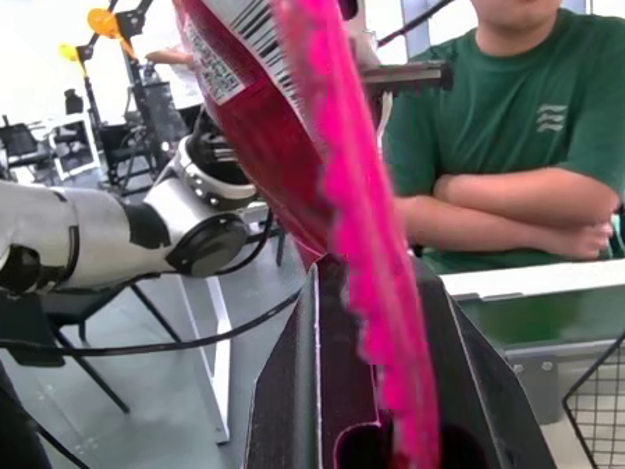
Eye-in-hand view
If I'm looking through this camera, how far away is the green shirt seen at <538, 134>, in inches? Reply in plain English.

The distance between the lens and the green shirt seen at <538, 134> is 33.6 inches.

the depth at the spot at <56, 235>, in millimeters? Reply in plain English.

The spot at <56, 235> is at a depth of 338 millimeters.

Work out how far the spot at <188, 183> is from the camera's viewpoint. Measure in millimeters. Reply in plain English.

The distance from the camera to the spot at <188, 183> is 402 millimeters.

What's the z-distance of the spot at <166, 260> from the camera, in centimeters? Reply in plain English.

The camera is separated from the spot at <166, 260> by 40.2 centimeters.

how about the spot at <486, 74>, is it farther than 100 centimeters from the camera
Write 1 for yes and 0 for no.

0

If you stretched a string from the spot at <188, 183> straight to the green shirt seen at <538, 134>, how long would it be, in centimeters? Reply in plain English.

The 3D distance between the spot at <188, 183> and the green shirt seen at <538, 134> comes to 64.5 centimeters.

